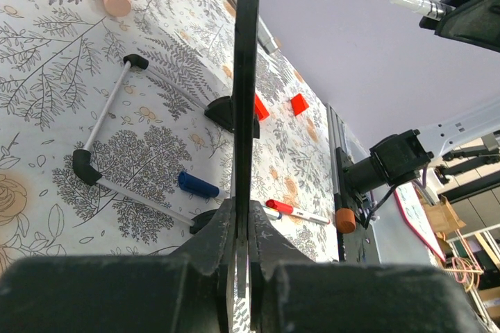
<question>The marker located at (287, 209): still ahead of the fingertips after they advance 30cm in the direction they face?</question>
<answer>No</answer>
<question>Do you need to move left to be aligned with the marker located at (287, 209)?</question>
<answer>No</answer>
